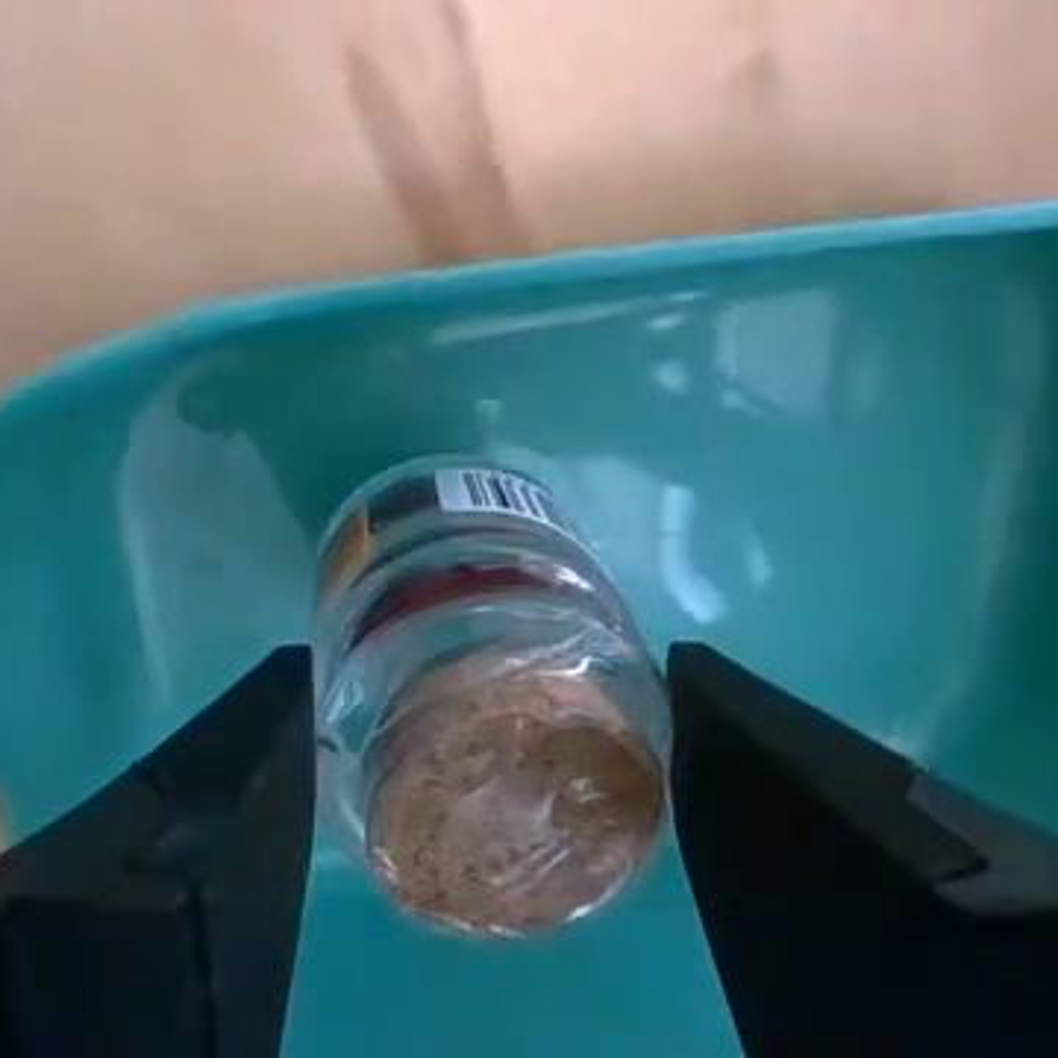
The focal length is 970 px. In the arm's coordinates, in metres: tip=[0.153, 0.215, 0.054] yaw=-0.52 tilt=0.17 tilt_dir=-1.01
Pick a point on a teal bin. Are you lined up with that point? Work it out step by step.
Teal bin: pixel (60, 559)
Where the gripper would land: (497, 694)
Gap right in the picture: about -0.059 m
Gap up in the picture: about -0.010 m (measured in the arm's xy plane; from this camera angle, the point appears above the landing spot)
Picture right, in the arm's axes = (cos(yaw), sin(yaw)) = (cos(-0.52), sin(-0.52)) = (0.868, -0.497)
Picture up, in the arm's axes = (-sin(yaw), cos(yaw)) = (0.497, 0.868)
Move = gap right * picture right + gap up * picture up = -0.059 * (0.868, -0.497) + (-0.010) * (0.497, 0.868) = (-0.056, 0.021) m
Target = tip + move = (0.153, 0.215) + (-0.056, 0.021) = (0.097, 0.236) m
Distance to move = sqrt((-0.056)^2 + 0.021^2) = 0.060 m
Lined up (within 0.02 m)? 0.060 >= 0.02, so no
